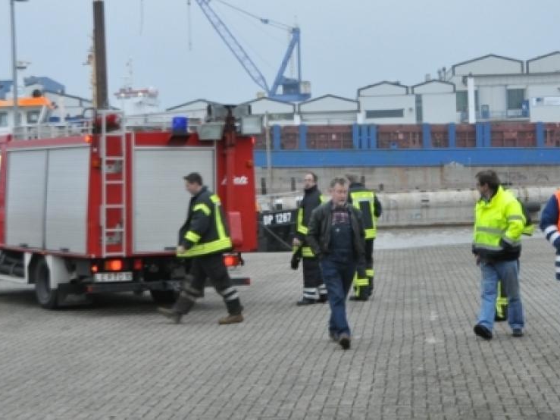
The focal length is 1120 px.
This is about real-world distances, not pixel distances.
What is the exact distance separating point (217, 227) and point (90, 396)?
4.86 meters

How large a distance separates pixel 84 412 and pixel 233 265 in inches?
299

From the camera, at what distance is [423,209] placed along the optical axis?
48.3 meters

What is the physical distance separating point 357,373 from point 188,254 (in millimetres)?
4399

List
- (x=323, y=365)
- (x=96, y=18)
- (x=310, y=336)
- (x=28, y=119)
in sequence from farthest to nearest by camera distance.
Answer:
(x=28, y=119) > (x=96, y=18) > (x=310, y=336) > (x=323, y=365)

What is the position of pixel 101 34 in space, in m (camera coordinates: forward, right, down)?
(29.91, -4.77, -4.68)

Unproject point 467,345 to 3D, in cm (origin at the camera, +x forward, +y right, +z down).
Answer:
(1102, 185, 134)

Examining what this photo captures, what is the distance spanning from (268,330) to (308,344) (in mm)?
1505

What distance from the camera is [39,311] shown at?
15988 mm

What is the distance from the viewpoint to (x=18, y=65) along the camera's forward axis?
4858cm

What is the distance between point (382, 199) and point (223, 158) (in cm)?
3306

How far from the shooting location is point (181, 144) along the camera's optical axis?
1555 centimetres

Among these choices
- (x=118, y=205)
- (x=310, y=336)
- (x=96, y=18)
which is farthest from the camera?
(x=96, y=18)

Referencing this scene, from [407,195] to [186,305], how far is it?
35.7 metres

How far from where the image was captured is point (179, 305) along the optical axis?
13934 mm

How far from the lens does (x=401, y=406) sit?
8.10 m

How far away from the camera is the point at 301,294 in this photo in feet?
57.5

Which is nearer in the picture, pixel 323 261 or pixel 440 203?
pixel 323 261

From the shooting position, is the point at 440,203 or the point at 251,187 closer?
the point at 251,187

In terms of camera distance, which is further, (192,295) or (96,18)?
(96,18)

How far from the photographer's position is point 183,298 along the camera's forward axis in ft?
45.6

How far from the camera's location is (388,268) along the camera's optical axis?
22375 millimetres

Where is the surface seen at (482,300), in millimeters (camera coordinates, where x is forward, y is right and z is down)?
(11359, 2067, 925)
